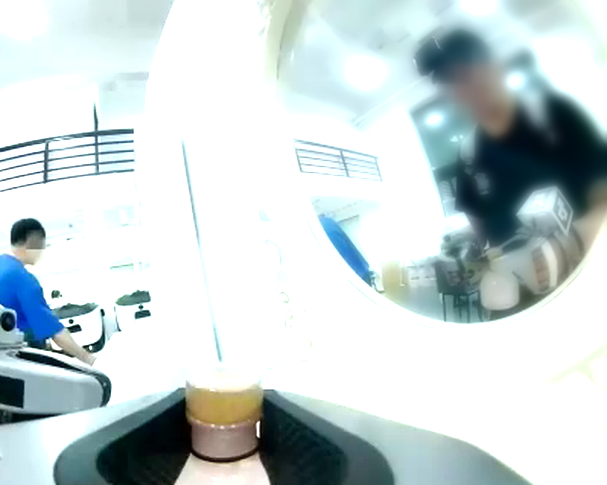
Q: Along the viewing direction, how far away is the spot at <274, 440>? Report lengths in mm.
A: 76 millimeters
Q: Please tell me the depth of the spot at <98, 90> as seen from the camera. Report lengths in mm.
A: 2709 millimeters
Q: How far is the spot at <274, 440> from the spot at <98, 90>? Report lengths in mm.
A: 5177 millimeters
